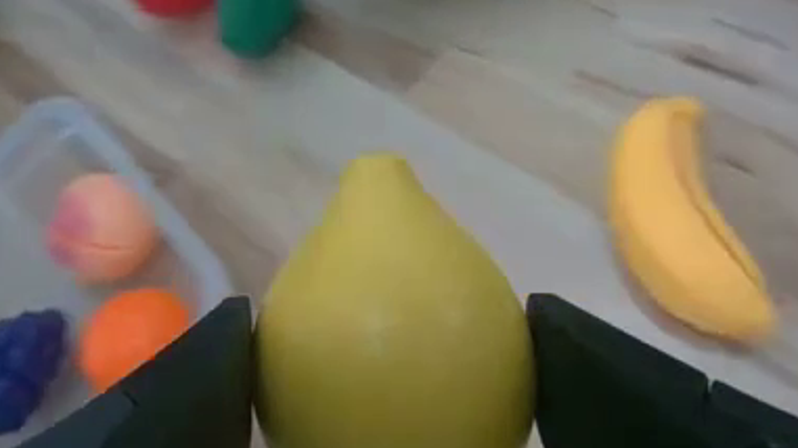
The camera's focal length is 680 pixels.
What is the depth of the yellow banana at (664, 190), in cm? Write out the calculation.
Real size: about 8.4 cm
Edges: (637, 112), (715, 333)
Size in pixels = sqrt((715 - 637)^2 + (333 - 112)^2) = 234 px
Distance from the camera = focal length * real size / size in pixels = 680 * 8.4 / 234 = 24.4 cm
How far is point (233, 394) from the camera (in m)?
0.087
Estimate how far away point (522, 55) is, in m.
0.318
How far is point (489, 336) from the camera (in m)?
0.091
